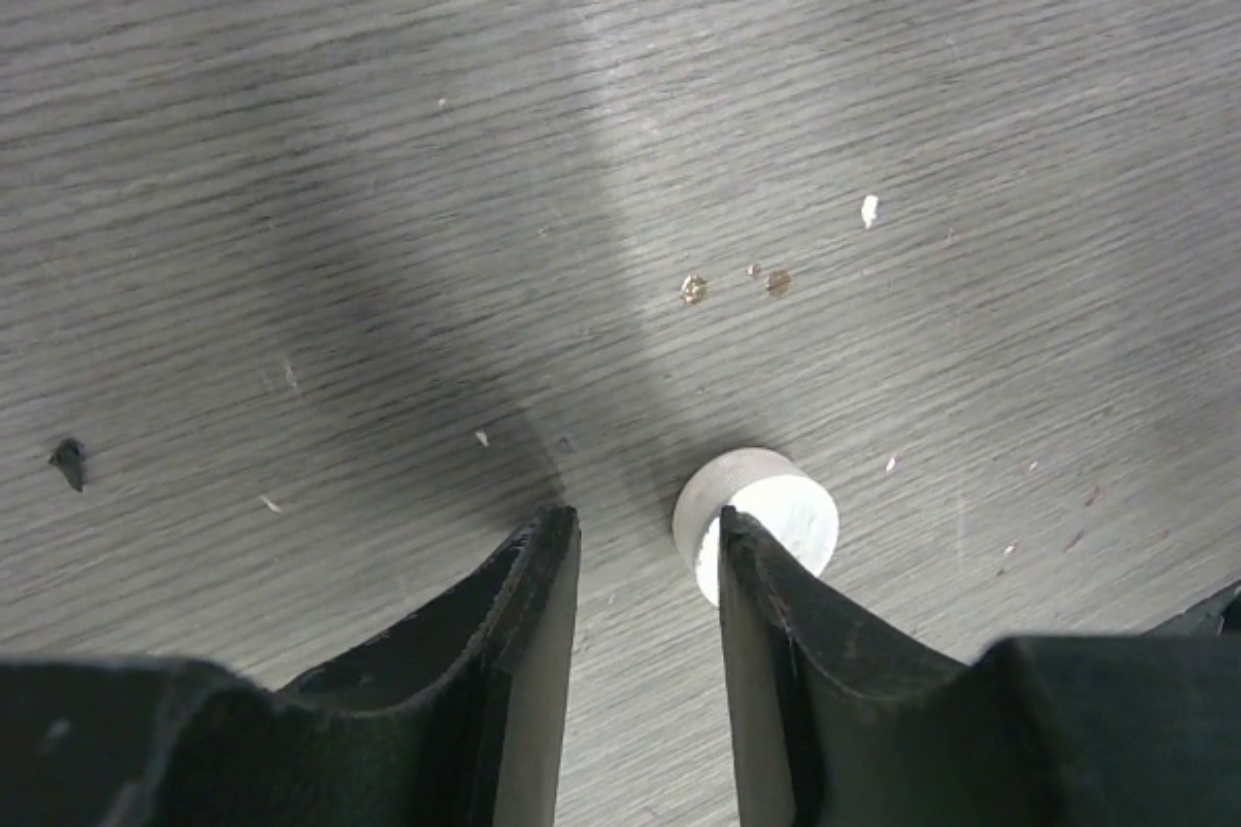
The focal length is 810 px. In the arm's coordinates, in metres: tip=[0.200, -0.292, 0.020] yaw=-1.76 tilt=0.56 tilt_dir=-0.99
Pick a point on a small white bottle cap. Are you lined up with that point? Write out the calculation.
Small white bottle cap: pixel (753, 479)
Spot straight below the gripper: (624, 500)
Error right in the picture ≈ 0.024 m
Error up in the picture ≈ 0.005 m
Picture right, in the arm's axes = (cos(yaw), sin(yaw)) = (cos(-1.76), sin(-1.76)) = (-0.188, -0.982)
Picture up, in the arm's axes = (-sin(yaw), cos(yaw)) = (0.982, -0.188)
Move = error right × picture right + error up × picture up = 0.024 × (-0.188, -0.982) + 0.005 × (0.982, -0.188) = (0.000, -0.025) m
Target = tip + move = (0.200, -0.292) + (0.000, -0.025) = (0.200, -0.317) m
Length of the move = √(0.000² + (-0.025)²) = 0.025 m
Lined up (within 0.02 m)? 0.025 ≥ 0.02, so no
